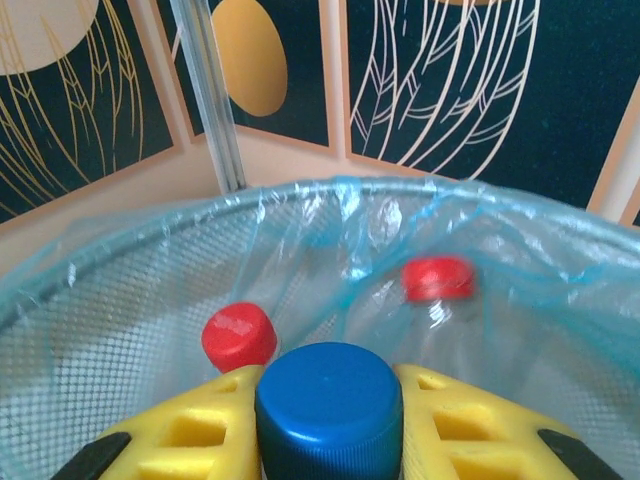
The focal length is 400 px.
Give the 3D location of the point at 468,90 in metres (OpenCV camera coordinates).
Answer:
(0.165, -0.171, 0.436)

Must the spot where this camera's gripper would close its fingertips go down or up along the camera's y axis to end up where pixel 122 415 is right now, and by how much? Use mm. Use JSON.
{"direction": "down", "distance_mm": 37}

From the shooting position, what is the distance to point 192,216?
0.180m

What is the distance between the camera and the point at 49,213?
55.7cm

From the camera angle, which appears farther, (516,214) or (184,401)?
(516,214)

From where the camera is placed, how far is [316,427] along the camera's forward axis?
0.069 m

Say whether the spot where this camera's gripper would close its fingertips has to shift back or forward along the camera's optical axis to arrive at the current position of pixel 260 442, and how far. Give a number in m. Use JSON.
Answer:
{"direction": "back", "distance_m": 0.017}

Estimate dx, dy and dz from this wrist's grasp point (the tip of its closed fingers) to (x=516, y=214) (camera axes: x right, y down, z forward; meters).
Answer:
(0.071, -0.045, 0.053)

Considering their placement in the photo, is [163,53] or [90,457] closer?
[90,457]

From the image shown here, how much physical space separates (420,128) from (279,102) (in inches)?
9.53

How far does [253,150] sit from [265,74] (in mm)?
154

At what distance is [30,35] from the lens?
479 millimetres

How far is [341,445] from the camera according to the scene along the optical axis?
0.221ft

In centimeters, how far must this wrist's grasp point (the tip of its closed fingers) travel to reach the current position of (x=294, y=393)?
1.9

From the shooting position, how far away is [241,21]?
582 millimetres

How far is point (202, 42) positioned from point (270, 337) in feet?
2.013

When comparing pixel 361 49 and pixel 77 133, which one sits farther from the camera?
pixel 77 133

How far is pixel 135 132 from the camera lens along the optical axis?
61.9 cm

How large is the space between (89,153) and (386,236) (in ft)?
1.833

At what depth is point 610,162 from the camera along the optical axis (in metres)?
0.387

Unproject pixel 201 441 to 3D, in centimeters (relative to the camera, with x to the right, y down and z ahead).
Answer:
(-1.8, 3.1, 6.1)

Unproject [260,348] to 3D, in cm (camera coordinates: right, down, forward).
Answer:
(-2.4, 4.3, 16.3)

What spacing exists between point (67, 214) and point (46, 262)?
499 millimetres

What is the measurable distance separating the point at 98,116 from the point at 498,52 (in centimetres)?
53.1

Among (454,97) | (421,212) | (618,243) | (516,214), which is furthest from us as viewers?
(454,97)

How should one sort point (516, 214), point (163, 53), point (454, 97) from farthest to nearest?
point (163, 53) → point (454, 97) → point (516, 214)

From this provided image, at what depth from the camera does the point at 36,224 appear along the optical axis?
548 millimetres
